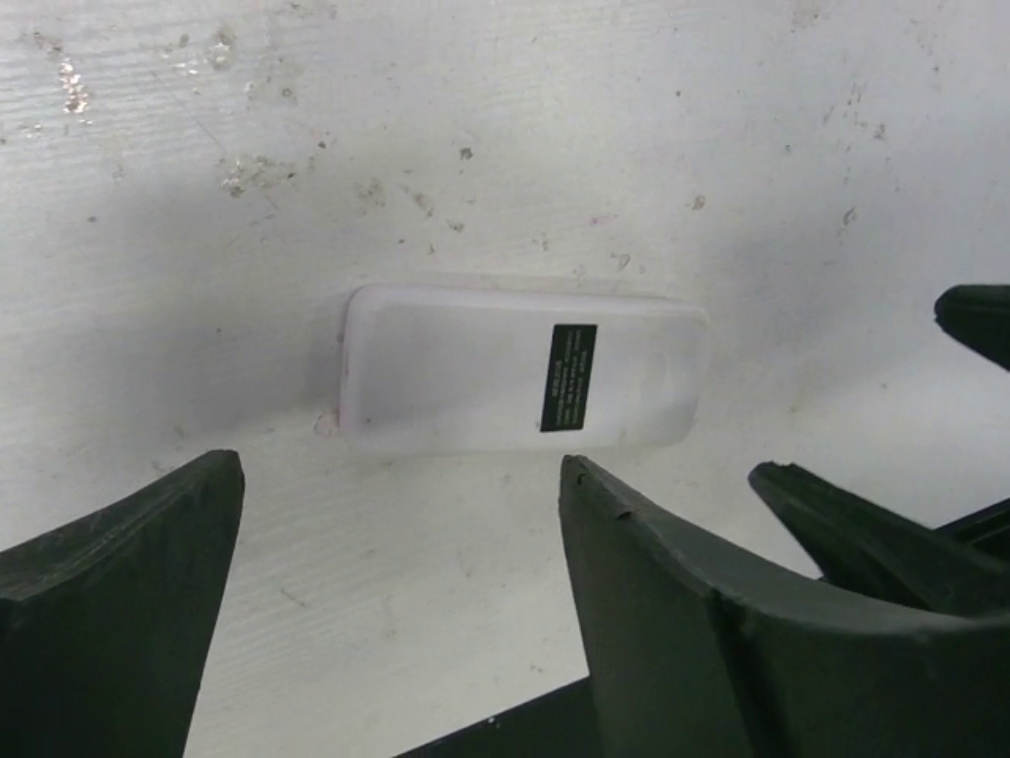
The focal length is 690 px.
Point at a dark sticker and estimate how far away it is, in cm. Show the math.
Pixel: (572, 335)
Edges: (561, 431), (575, 326)
Size in pixels = sqrt((575 - 561)^2 + (431 - 326)^2) = 106 px
Actual size ≈ 3.6 cm
Distance = focal length * actual size / size in pixels = 690 * 3.6 / 106 = 23.4 cm
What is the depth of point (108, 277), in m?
0.187
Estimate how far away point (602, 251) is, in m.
0.240
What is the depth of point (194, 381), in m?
0.203
